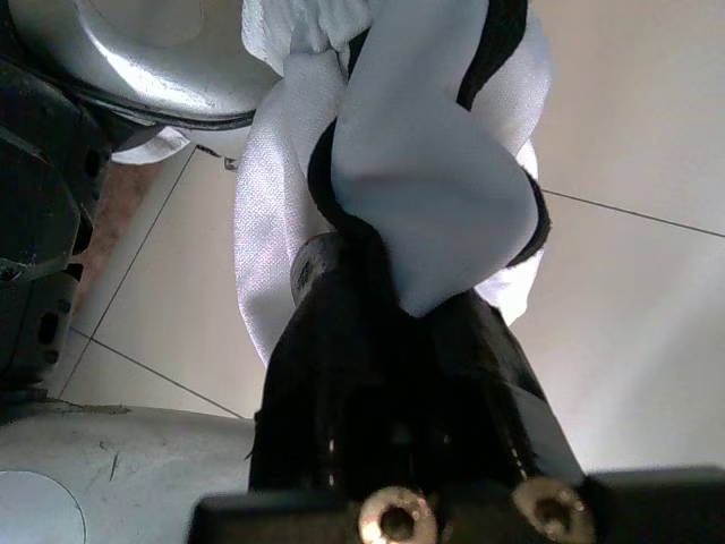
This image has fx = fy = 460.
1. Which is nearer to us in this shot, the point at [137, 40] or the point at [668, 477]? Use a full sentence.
The point at [137, 40] and the point at [668, 477] differ in depth, and the closer of them is the point at [668, 477].
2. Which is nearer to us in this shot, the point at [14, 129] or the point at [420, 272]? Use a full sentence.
The point at [14, 129] and the point at [420, 272] differ in depth, and the closer of them is the point at [420, 272].
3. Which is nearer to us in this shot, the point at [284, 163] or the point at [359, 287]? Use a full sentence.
The point at [284, 163] and the point at [359, 287] differ in depth, and the closer of them is the point at [359, 287].
